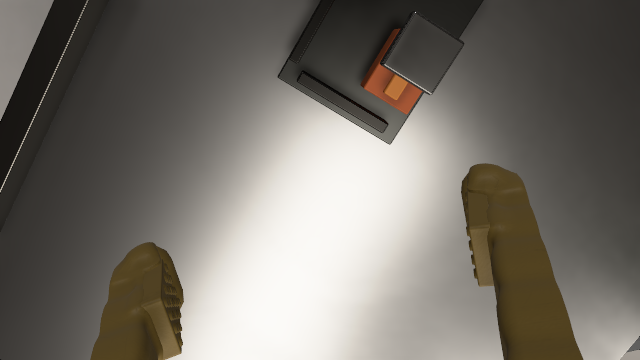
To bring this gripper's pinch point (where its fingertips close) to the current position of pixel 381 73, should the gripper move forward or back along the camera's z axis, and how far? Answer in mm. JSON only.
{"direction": "forward", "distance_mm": 352}

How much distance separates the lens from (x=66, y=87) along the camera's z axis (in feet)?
1.86

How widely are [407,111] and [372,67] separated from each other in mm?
61

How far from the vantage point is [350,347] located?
66.8 centimetres

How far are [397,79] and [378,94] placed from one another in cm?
2.5

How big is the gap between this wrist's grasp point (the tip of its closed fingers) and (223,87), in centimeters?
43.7

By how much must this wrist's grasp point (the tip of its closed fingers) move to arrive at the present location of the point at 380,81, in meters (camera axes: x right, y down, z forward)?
(0.063, -0.121, 0.354)

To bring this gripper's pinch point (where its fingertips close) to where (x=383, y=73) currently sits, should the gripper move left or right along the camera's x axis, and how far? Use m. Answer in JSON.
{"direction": "right", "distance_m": 0.066}

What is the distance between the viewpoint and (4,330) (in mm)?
653

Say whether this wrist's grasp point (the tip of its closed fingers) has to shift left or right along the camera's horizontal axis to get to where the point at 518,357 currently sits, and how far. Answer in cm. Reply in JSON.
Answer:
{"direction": "right", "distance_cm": 3.3}

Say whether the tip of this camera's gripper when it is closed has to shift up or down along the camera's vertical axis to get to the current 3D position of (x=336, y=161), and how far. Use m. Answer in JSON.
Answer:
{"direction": "up", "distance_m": 0.041}

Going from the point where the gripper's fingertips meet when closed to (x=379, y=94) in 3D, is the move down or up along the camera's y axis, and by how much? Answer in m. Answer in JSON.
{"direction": "up", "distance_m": 0.108}

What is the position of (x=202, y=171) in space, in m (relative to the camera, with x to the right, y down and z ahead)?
(-0.139, -0.010, 0.602)

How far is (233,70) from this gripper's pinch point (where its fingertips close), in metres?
0.43

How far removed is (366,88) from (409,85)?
1.76 inches

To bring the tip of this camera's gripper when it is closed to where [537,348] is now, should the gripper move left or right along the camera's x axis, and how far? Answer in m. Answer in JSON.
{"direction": "right", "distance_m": 0.037}

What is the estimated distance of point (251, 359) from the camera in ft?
2.20

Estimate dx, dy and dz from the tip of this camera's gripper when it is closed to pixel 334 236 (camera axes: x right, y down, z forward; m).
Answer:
(0.018, 0.050, 0.454)

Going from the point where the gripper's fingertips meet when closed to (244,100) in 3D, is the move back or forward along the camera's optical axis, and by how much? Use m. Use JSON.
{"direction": "forward", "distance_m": 0.409}

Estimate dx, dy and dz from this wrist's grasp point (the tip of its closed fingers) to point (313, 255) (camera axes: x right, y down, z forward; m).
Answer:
(-0.008, 0.074, 0.460)
